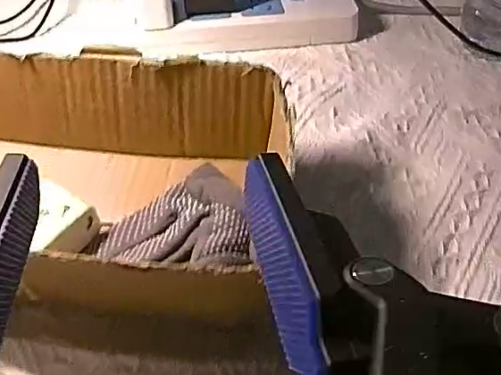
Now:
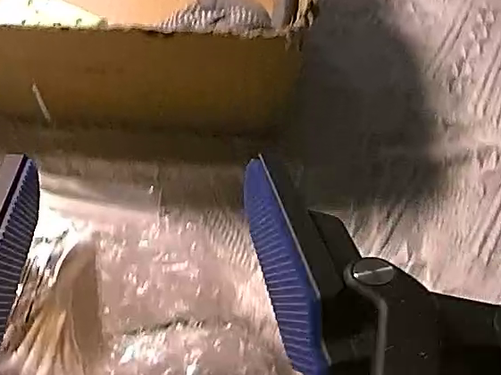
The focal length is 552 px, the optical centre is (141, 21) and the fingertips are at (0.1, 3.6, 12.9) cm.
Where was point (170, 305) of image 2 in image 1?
out of view
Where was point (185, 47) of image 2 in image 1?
[161, 278]
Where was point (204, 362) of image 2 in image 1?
out of view
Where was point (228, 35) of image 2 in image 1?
[202, 271]
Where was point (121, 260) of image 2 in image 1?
out of view
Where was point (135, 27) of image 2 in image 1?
[114, 258]
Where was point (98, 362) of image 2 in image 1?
out of view
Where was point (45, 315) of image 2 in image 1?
out of view
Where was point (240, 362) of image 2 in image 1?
out of view
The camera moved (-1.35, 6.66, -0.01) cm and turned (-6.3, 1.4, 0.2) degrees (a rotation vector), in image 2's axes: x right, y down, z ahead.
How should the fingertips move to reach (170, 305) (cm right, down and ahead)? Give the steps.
Same point in image 1: out of view, so can't triangulate
Depth by eye: about 15.3 cm
Right of the camera: about 0.9 cm
Down from the camera: about 8.7 cm
From the fingertips = (right, down, depth) - fingertips = (0.9, 8.7, 15.3) - (0.1, 3.6, 12.9) = (0.8, 5.1, 2.4) cm
Between the fingers? no
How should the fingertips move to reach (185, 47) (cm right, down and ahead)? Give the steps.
Same point in image 1: (161, 278)
Lens distortion: too large to triangulate
Depth by eye: about 20.7 cm
Right of the camera = (x - centre x) * depth / focal length = (185 - 141) * 20.7 / 552 = 1.6 cm
Down from the camera = (y - centre y) * depth / focal length = (47 - 21) * 20.7 / 552 = 1.0 cm
From the fingertips = (right, down, depth) - fingertips = (1.6, 1.0, 20.7) - (0.1, 3.6, 12.9) = (1.5, -2.6, 7.8) cm
Between the fingers? no
